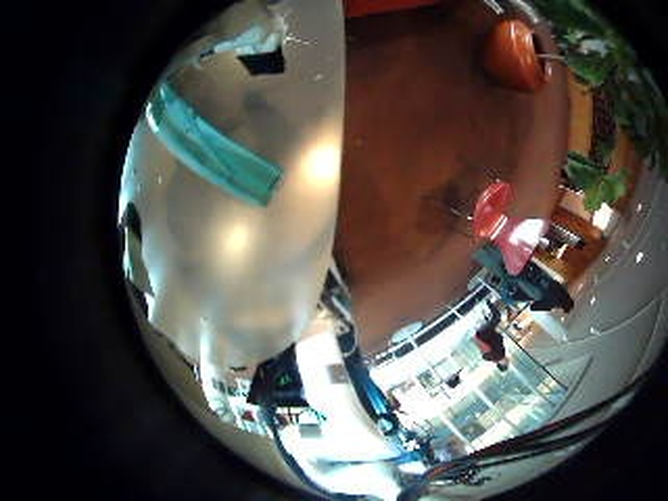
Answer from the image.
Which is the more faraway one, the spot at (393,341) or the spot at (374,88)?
the spot at (393,341)
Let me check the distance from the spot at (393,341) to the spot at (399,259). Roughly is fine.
205 cm
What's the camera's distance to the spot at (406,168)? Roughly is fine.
104 cm
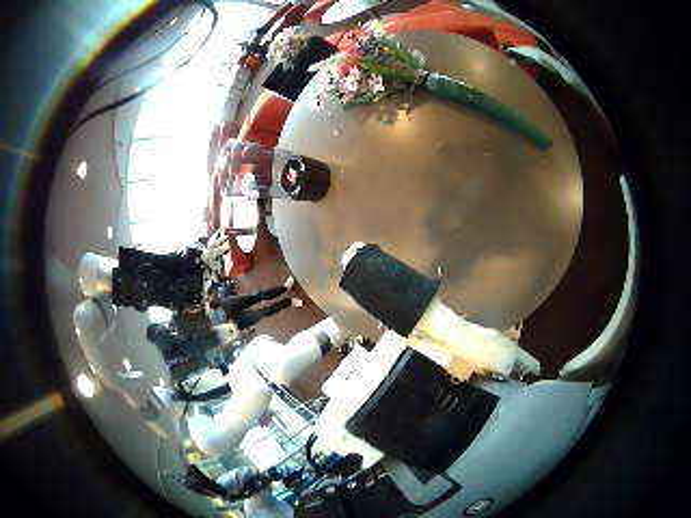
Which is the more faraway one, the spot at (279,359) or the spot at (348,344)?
the spot at (348,344)
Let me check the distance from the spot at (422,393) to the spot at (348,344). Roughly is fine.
31 cm
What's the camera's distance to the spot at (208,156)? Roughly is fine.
318 cm
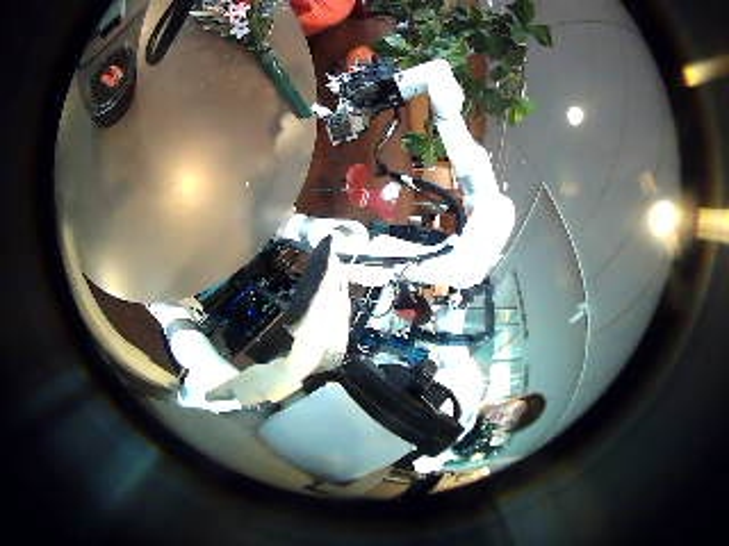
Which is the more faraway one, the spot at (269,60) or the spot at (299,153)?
the spot at (299,153)
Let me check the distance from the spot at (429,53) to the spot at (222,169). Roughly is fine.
113 cm
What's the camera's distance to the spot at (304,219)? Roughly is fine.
52 cm
